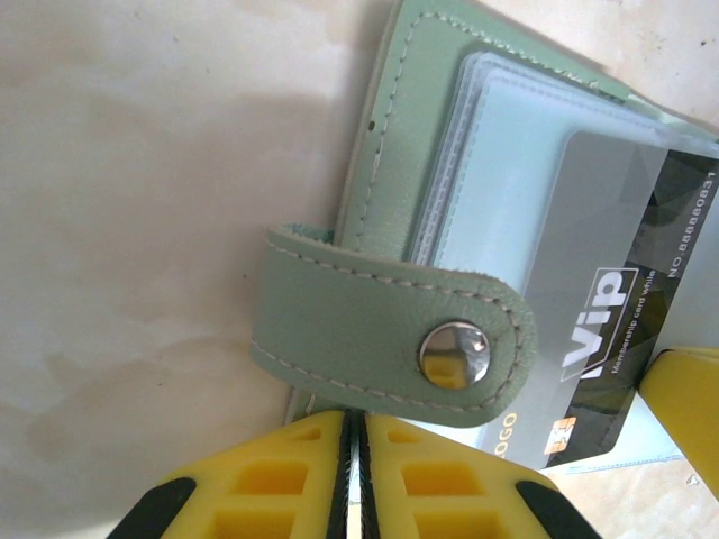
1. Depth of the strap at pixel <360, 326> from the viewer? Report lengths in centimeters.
6.1 centimeters
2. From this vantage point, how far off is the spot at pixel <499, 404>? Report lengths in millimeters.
62 millimeters
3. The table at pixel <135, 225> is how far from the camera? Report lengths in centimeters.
6.8 centimeters
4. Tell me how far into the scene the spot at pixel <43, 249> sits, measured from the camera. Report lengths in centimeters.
6.4 centimeters
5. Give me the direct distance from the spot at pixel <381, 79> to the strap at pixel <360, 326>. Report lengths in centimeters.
4.1 centimeters
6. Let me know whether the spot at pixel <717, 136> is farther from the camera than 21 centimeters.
No
